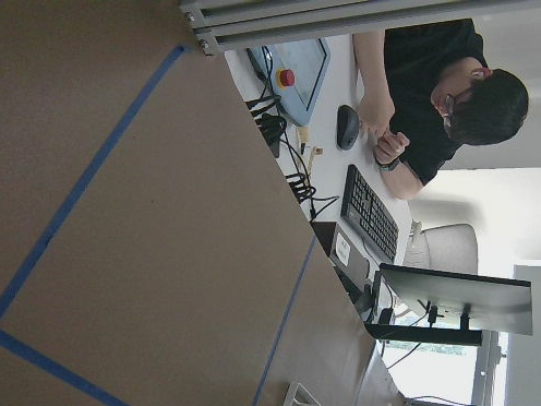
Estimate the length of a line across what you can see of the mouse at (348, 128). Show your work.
Actual span ~ 9.9 cm
Endpoints: (348, 106), (348, 148)
Span in the image = 148 - 106 = 42 px
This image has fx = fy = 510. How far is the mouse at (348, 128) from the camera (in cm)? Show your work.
Distance = focal length * actual span / span in the image = 510 * 9.9 / 42 = 120.2 cm
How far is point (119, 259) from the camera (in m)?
0.484
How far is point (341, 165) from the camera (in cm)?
124.3
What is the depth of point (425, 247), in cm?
263.4
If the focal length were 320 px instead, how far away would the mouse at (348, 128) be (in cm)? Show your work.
Distance = focal length * actual span / span in the image = 320 * 9.9 / 42 = 75.4 cm
